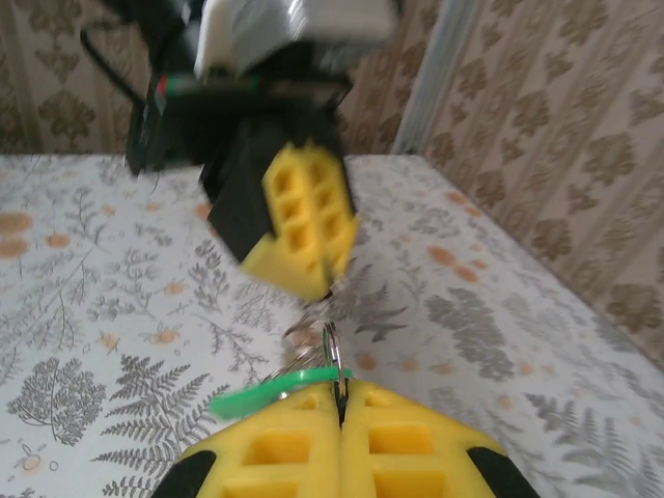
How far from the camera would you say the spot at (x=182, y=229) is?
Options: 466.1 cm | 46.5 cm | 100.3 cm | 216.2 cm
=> 46.5 cm
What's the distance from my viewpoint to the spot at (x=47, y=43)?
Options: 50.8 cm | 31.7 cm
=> 50.8 cm
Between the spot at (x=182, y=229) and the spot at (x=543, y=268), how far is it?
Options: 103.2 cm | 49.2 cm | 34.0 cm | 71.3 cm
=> 49.2 cm
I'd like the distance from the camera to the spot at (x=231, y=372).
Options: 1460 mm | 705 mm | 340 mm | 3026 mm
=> 340 mm
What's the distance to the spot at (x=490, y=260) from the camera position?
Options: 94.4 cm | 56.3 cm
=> 56.3 cm
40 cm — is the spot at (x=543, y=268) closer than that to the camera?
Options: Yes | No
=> No
